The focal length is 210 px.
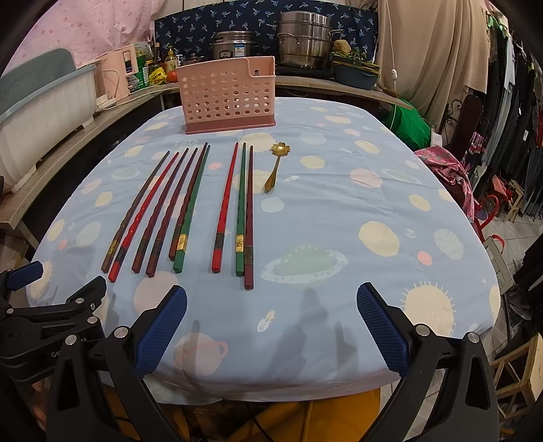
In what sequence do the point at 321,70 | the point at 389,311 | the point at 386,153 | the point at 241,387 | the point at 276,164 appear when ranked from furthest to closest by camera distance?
the point at 321,70 > the point at 386,153 > the point at 276,164 > the point at 241,387 > the point at 389,311

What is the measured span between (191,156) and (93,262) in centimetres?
21.1

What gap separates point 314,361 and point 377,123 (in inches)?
21.93

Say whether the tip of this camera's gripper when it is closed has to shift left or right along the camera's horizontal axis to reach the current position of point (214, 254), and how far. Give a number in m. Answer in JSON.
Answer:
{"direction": "left", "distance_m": 0.052}

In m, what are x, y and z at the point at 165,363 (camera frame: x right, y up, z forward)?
(-0.078, -0.098, 0.115)

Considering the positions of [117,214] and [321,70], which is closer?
[117,214]

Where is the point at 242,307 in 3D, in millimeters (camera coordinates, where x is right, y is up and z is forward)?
(-23, -59, 151)

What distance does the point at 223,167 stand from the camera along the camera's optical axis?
0.281m

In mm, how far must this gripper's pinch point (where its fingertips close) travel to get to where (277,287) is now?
35

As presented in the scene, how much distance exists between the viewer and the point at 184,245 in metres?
0.185

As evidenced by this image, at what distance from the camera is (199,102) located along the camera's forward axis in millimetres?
329

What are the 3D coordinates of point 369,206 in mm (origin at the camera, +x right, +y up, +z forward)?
(113, 25, 228)

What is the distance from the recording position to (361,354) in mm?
124

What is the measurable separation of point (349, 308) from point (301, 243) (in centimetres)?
7.4

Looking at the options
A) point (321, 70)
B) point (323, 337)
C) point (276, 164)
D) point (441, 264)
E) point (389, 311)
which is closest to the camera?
point (389, 311)

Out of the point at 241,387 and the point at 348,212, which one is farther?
the point at 348,212

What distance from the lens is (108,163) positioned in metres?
0.316

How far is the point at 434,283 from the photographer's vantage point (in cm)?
15.7

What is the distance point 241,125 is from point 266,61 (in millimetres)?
150

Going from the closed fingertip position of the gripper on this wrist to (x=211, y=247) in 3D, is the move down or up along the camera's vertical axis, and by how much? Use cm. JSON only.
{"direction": "up", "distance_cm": 2.0}

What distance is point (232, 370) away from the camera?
118mm

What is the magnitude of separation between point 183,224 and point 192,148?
18.9 centimetres

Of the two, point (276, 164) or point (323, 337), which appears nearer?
point (323, 337)

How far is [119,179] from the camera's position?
273 mm

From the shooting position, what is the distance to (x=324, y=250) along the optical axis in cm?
18.8

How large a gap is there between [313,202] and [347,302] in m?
0.118

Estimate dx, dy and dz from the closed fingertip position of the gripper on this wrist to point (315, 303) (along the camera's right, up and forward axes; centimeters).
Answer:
(3.2, -2.1, 2.4)
